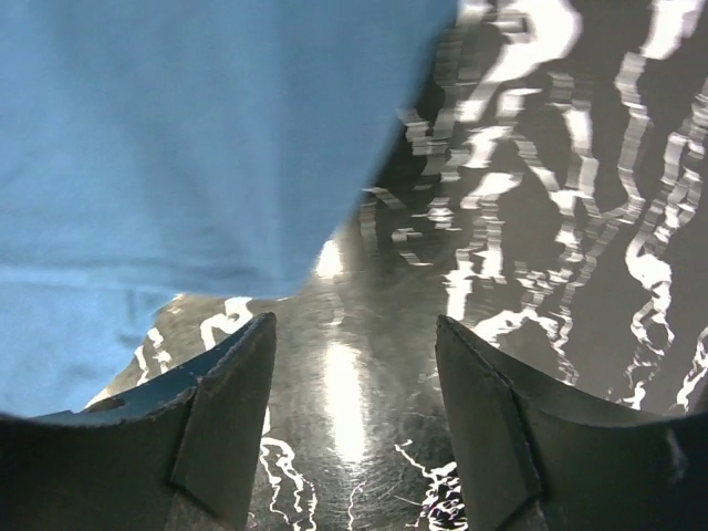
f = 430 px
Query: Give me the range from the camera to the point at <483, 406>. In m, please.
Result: 0.093
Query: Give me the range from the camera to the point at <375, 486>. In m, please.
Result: 0.287
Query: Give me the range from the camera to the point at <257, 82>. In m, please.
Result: 0.146
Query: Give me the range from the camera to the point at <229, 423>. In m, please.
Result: 0.096
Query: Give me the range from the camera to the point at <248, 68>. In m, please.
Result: 0.144
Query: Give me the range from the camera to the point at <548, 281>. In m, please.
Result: 0.215
